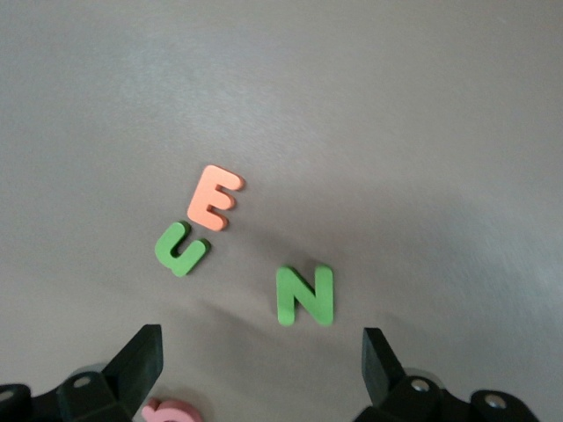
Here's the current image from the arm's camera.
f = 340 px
<question>Left or right: which lateral move takes the gripper away from the small green letter at (294, 289)?</question>
<answer>left</answer>
<question>From the camera's view, does the orange letter at (215, 178) sit left or right of the gripper?</question>
<answer>left</answer>
<question>If the robot picked up the orange letter at (215, 178), which way would it have to carry it in the image to reach the small green letter at (294, 289), down or up?</question>
<answer>down</answer>
